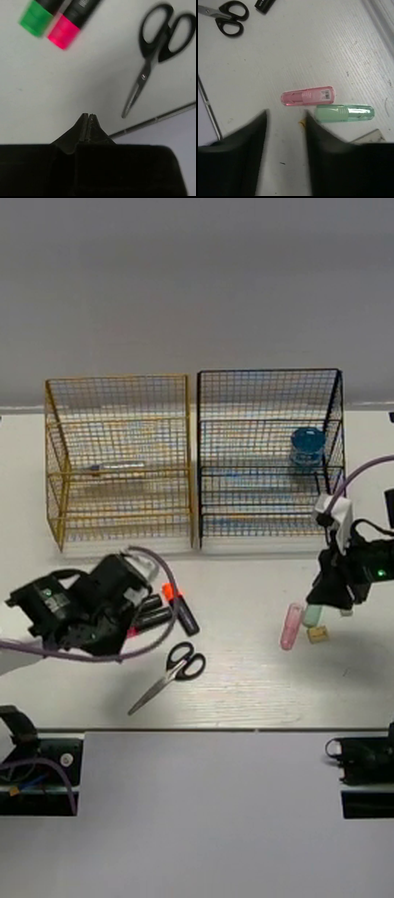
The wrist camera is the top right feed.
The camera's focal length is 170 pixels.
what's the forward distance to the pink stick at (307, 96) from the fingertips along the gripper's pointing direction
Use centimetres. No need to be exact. Approx. 8 centimetres.
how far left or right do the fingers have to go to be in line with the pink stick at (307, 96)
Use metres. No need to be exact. 0.03 metres to the right, roughly.
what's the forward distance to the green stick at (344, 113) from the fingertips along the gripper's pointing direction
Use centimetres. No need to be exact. About 6 centimetres.
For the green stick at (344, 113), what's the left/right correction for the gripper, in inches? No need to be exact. Best guess: 3 inches to the right.
